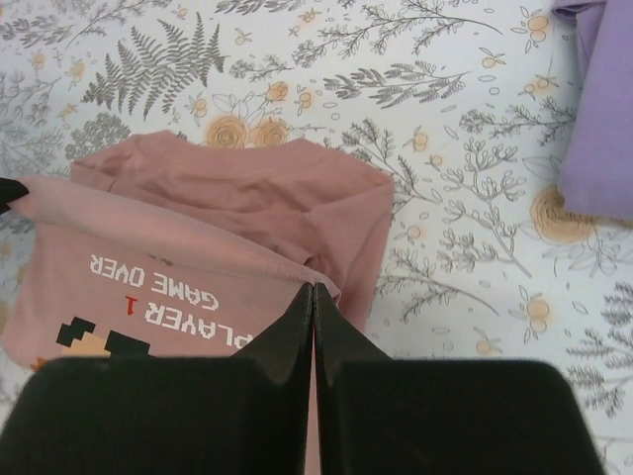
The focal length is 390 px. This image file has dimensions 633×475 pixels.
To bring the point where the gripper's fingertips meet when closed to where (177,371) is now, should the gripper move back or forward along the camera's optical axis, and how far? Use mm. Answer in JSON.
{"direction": "back", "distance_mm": 116}

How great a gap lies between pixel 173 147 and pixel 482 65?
0.257 m

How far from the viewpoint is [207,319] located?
26.2 centimetres

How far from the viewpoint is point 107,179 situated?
340mm

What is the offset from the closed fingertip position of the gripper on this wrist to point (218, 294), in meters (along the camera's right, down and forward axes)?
(-0.064, 0.016, 0.108)

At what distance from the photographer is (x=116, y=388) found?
32 mm

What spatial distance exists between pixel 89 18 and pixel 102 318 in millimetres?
317

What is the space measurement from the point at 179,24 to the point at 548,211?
0.355 meters

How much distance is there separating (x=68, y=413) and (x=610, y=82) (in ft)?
0.924

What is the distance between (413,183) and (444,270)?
0.218ft

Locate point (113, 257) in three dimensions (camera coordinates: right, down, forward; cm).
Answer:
(-14.8, 1.2, 28.0)

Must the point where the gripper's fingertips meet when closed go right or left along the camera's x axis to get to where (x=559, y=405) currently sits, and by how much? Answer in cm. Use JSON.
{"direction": "right", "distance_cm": 2.1}

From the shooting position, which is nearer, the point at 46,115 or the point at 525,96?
the point at 525,96

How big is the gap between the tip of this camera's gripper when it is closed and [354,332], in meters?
0.055

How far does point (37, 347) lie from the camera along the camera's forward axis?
11.80 inches

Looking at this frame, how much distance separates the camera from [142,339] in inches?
10.73

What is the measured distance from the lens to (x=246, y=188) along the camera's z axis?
0.309m

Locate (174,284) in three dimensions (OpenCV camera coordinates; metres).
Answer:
(-0.097, 0.029, 0.265)

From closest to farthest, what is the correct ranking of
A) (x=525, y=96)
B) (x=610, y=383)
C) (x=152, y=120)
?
(x=610, y=383) → (x=525, y=96) → (x=152, y=120)

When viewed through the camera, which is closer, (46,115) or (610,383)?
(610,383)

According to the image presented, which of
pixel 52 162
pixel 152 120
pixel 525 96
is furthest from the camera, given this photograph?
pixel 52 162

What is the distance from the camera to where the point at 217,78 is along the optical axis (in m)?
0.342

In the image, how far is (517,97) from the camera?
272 mm

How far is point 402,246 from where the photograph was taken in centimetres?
27.8

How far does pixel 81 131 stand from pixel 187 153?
12.9cm

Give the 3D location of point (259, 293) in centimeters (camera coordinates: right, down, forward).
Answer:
(-3.6, 3.2, 24.5)
